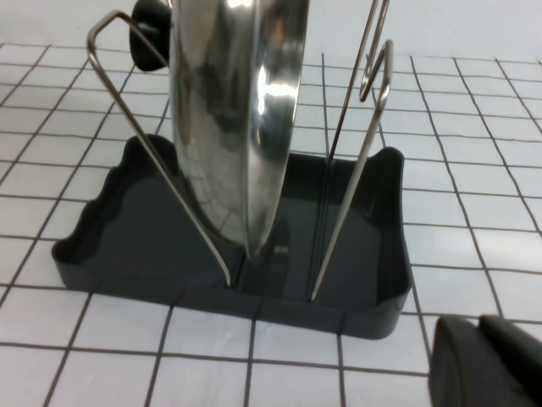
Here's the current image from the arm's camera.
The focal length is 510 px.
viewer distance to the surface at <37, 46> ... 54.7 centimetres
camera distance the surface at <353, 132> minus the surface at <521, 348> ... 37.1 centimetres
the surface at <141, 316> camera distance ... 30.0 centimetres
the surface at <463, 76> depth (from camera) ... 56.4 centimetres
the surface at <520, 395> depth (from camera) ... 8.5 centimetres
